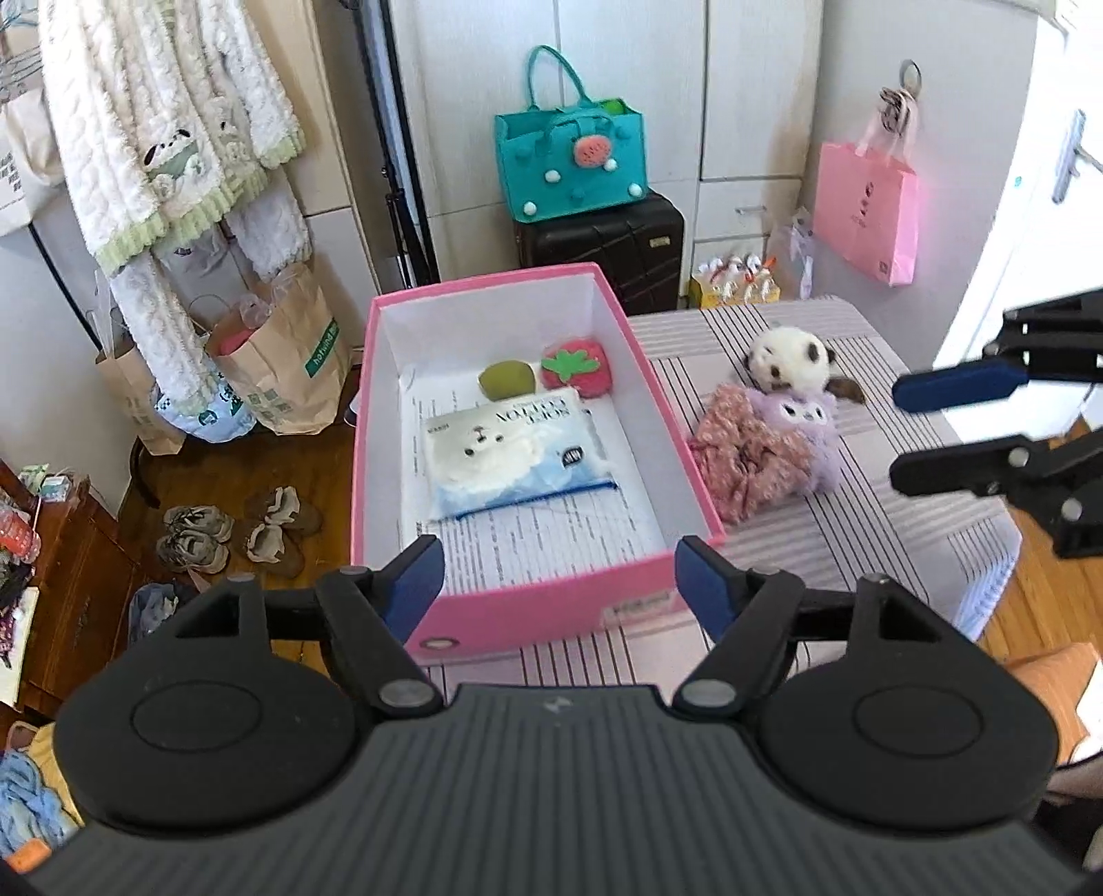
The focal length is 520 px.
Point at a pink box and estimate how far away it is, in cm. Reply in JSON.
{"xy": [587, 586], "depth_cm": 26.5}
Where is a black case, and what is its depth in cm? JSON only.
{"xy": [633, 240], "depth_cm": 102.8}
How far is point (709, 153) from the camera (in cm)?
113.5
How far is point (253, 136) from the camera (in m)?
0.79
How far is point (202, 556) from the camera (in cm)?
103.9
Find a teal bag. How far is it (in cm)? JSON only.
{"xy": [572, 160], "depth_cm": 91.1}
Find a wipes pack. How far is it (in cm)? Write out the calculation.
Location: (530, 446)
Endpoints: (427, 468), (596, 436)
Size in the image = √((596 − 427)² + (468 − 436)²) = 172 px
Real size ≈ 13.4 cm
Depth = focal length × real size ÷ size in the image = 520 × 13.4 ÷ 172 = 40.5 cm
